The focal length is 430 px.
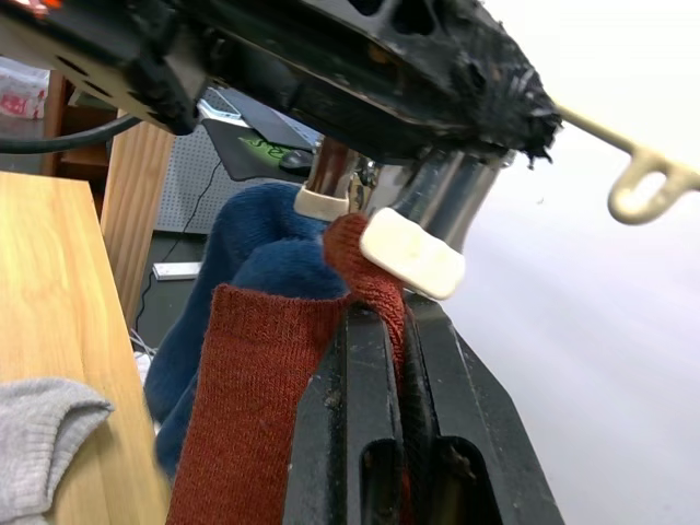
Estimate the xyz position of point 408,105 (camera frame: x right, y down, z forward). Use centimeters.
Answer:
(1.1, -2.8, 7.7)

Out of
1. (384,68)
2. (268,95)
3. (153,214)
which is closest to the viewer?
(384,68)

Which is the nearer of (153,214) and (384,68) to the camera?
(384,68)

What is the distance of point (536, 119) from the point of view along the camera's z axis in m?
0.087

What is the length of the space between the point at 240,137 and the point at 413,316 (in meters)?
0.949

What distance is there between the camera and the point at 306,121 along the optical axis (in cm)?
11.7

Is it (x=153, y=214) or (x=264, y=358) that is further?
(x=153, y=214)

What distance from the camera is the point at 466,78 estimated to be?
0.077 m

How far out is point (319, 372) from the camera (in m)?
0.071

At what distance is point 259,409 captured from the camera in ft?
0.322

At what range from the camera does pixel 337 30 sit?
74 millimetres

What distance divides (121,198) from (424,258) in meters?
0.411

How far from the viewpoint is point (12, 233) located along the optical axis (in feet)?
1.324

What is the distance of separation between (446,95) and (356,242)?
0.034 metres

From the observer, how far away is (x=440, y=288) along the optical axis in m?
0.085

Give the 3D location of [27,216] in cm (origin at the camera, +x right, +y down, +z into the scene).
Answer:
(-33.2, -4.4, 43.2)

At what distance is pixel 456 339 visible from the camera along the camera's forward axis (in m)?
0.075

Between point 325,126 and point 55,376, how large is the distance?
0.966 feet

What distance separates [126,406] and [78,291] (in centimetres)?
13.2

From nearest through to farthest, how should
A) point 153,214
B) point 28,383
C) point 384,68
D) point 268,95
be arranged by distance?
point 384,68 < point 268,95 < point 28,383 < point 153,214

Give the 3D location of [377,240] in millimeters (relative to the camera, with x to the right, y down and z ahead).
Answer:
(5, -4, 84)
